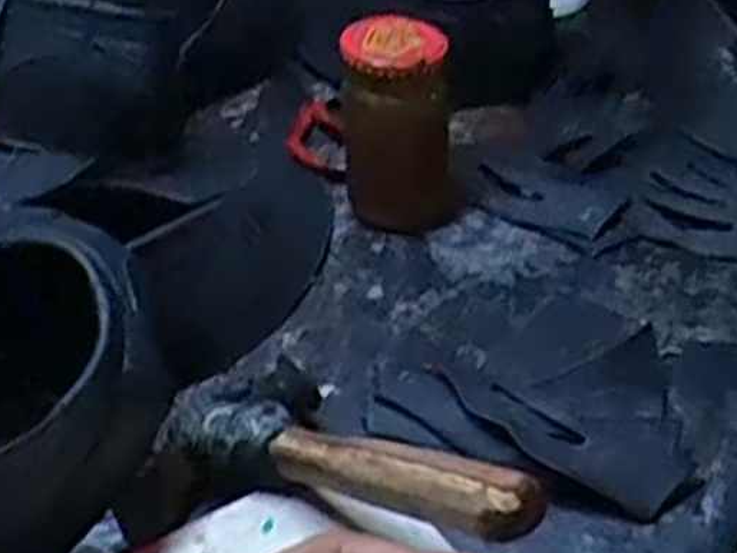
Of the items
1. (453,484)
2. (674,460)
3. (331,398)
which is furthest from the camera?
(331,398)

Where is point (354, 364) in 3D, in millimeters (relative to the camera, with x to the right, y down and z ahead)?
(-7, 45, 563)

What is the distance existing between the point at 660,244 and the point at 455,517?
0.303 m

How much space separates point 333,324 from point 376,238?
79mm

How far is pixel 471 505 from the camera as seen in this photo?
1.224 ft

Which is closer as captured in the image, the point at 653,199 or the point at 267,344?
the point at 267,344

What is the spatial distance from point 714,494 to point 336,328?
8.29 inches

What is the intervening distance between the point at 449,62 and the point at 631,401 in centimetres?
32.4

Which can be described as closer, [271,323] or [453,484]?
[453,484]

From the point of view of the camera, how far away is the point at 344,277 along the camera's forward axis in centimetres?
61.9

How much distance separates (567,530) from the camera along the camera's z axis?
1.534 ft

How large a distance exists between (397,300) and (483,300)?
0.047m

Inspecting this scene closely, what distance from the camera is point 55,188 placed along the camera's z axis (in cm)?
57.1

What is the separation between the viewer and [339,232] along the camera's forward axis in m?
0.657

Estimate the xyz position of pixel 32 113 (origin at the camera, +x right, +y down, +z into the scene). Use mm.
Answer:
(-179, -87, 585)

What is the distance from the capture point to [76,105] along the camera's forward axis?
57.9cm

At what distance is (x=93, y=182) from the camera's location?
0.571 m

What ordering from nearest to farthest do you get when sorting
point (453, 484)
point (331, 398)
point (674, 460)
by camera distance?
point (453, 484) → point (674, 460) → point (331, 398)

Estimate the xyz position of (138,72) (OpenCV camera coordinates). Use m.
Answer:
(-0.119, -0.106, 0.567)

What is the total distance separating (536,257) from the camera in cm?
62.7

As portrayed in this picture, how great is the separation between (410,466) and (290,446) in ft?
0.221

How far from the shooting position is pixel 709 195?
64.9 centimetres
